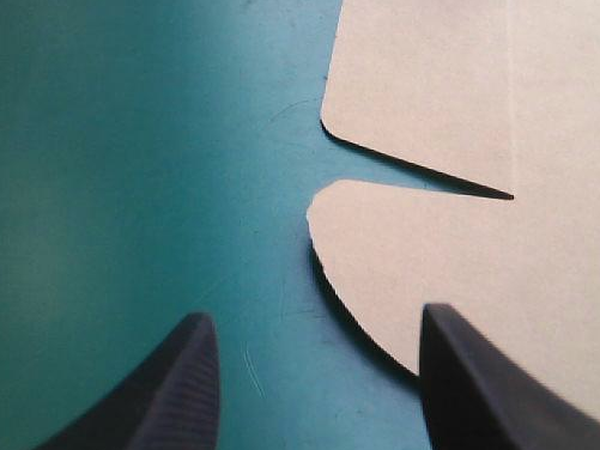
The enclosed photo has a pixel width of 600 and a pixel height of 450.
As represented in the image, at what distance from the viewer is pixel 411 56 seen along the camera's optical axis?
34.0 centimetres

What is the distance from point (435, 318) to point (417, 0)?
306 mm

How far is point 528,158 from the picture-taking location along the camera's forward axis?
300 mm

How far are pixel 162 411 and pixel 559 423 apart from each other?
5.3 cm

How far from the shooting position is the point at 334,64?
0.340 metres

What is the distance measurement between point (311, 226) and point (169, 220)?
0.070m

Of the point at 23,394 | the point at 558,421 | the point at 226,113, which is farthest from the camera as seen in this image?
the point at 226,113

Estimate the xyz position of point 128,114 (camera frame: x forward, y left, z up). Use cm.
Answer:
(32.6, 9.4, 6.1)

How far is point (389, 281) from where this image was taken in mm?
269

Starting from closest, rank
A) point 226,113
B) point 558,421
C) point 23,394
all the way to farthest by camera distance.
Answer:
point 558,421 < point 23,394 < point 226,113

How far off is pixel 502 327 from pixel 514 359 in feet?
0.047

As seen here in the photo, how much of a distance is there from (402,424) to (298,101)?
0.580 ft

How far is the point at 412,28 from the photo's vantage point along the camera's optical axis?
13.88 inches

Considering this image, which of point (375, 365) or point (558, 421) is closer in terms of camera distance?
point (558, 421)

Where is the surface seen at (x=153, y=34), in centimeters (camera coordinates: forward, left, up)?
(35.7, 8.8, 11.6)

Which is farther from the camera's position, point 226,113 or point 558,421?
point 226,113

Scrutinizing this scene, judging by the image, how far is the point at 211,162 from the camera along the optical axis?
0.307 meters

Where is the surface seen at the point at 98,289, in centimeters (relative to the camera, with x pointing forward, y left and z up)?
(27.3, 9.1, -2.9)

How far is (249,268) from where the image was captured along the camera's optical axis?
0.276 metres

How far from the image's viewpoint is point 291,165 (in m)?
0.304

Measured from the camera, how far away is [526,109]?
1.037 feet

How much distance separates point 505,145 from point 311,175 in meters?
0.102

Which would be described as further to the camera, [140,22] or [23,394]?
[140,22]
